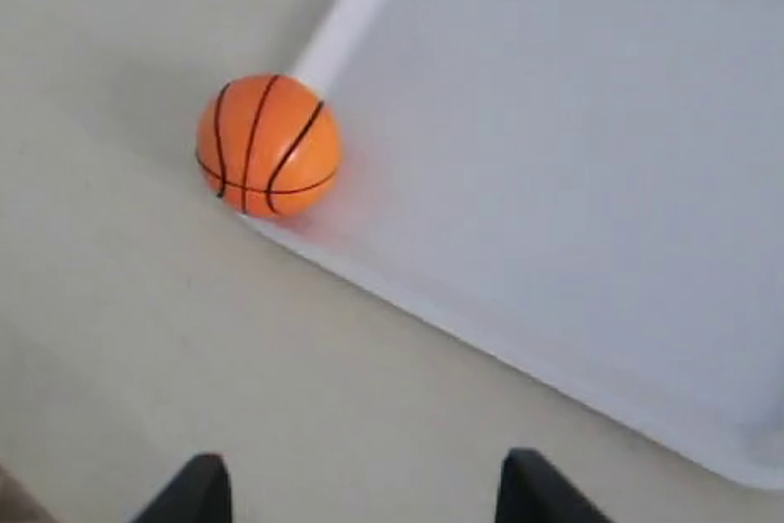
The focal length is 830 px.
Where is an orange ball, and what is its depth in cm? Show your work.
Pixel: (268, 145)
Edge pixels: (198, 146), (341, 146)
Apparent size = 341 - 198 = 143 px
Actual size: about 5.7 cm
Depth = focal length * actual size / apparent size = 830 * 5.7 / 143 = 33.1 cm
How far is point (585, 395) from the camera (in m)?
0.30
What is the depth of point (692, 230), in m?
0.31
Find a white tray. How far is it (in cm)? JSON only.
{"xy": [639, 174], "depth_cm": 32.6}
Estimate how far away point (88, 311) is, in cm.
39.7
